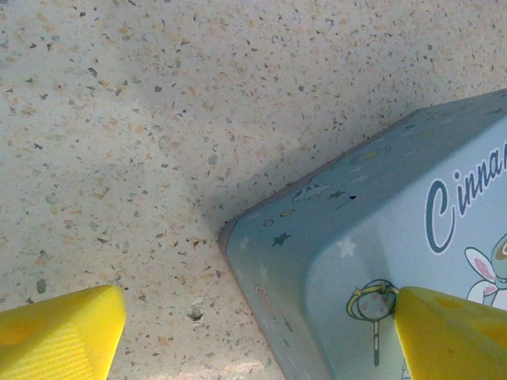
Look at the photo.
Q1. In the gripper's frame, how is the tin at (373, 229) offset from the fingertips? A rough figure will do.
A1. Right: 3 centimeters, up: 2 centimeters, forward: 1 centimeter.

